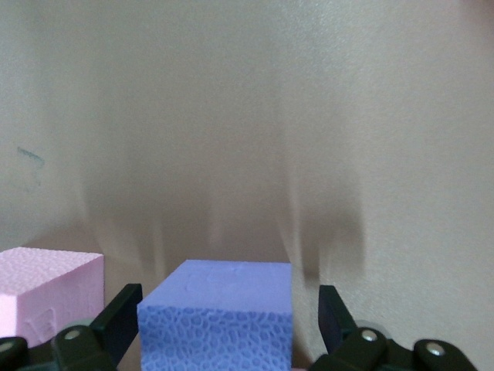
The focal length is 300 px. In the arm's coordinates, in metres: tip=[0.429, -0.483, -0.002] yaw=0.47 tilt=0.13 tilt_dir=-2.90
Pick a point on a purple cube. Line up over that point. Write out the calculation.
Purple cube: at (219, 317)
Going straight down, the gripper lands at: (230, 302)
Gap right in the image ≈ 0.006 m (measured in the arm's xy plane; from this camera angle, the point appears left of the landing spot)
Gap up in the image ≈ 0.019 m (measured in the arm's xy plane; from this camera angle, the point appears below the landing spot)
Image right, in the arm's axes = (cos(yaw), sin(yaw)) = (cos(0.47), sin(0.47)) = (0.892, 0.453)
Image up, in the arm's axes = (-sin(yaw), cos(yaw)) = (-0.453, 0.892)
Move = gap right × image right + gap up × image up = 0.006 × (0.892, 0.453) + 0.019 × (-0.453, 0.892) = (-0.003, 0.020) m
Target = tip + move = (0.429, -0.483) + (-0.003, 0.020) = (0.426, -0.463) m
Distance to move = √((-0.003)² + 0.020²) = 0.02022 m
Lined up before the move (within 0.02 m)? 0.02022 ≥ 0.02, so no
